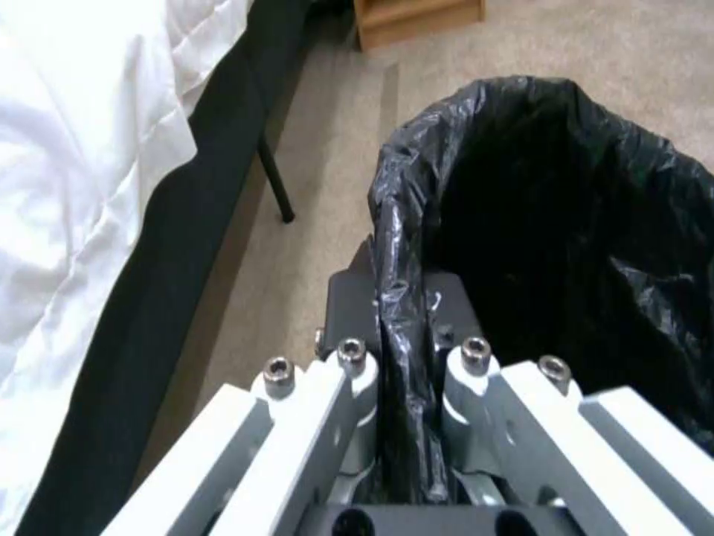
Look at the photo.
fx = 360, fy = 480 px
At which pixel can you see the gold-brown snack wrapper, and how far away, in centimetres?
I don't see the gold-brown snack wrapper anywhere in the frame.
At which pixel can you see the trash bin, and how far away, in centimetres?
<565, 223>, 19 centimeters
